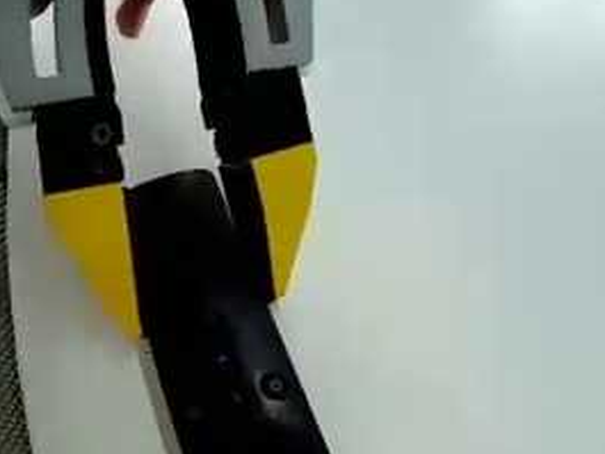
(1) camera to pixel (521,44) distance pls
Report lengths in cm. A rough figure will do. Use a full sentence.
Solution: Relative to the camera, pixel (521,44) sits at a depth of 28 cm.
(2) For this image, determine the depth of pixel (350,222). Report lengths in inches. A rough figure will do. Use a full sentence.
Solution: The distance between the lens and pixel (350,222) is 7 in.
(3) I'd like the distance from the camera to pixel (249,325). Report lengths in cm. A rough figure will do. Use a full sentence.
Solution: From the lens, pixel (249,325) is about 14 cm away.
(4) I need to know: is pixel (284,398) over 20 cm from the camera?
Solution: no
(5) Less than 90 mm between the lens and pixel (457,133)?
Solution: no
